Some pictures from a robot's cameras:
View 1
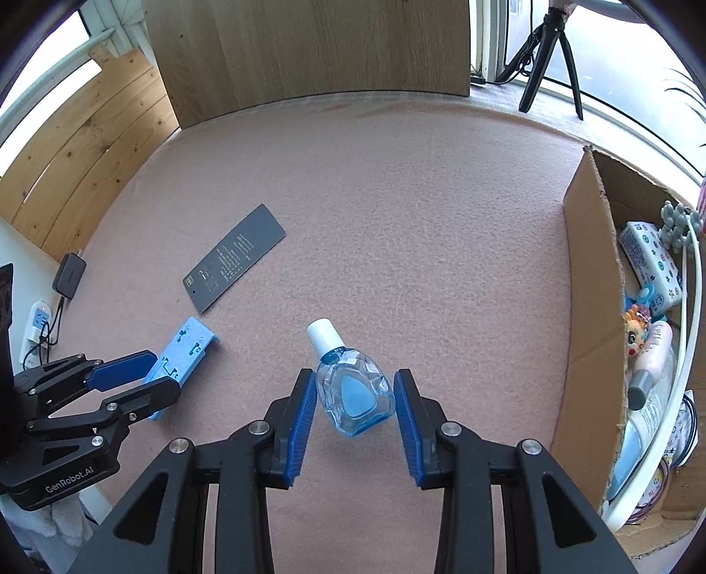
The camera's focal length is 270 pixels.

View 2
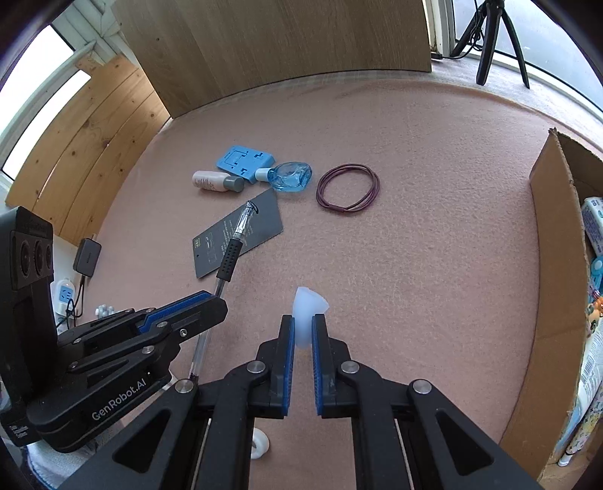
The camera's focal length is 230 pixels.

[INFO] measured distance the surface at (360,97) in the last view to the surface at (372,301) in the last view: 24.2 centimeters
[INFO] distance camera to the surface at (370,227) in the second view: 16.6 centimeters
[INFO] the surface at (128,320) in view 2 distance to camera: 11.9 centimeters
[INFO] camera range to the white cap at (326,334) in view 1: 13.0 centimeters
